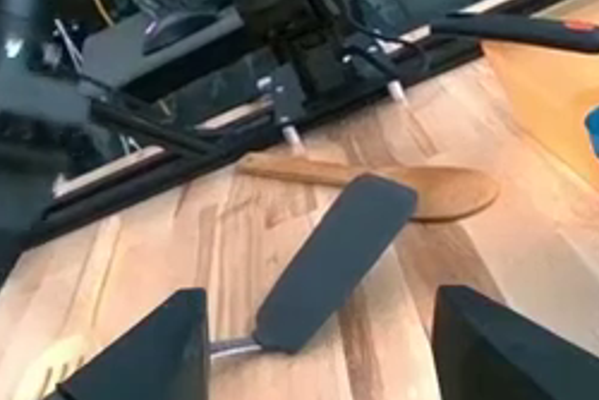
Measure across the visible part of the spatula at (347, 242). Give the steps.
Real size ≈ 12.9 cm
Edges: (256, 351), (398, 183)
Apparent size = √((398 - 256)² + (351 - 183)²) = 220 px
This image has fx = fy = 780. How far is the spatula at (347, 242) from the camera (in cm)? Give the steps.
Depth = focal length · real size / apparent size = 780 · 12.9 / 220 = 45.7 cm
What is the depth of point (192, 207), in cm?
72.3
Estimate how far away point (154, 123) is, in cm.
78.0
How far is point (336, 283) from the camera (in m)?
0.444
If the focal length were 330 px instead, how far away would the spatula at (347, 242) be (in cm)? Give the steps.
Depth = focal length · real size / apparent size = 330 · 12.9 / 220 = 19.4 cm
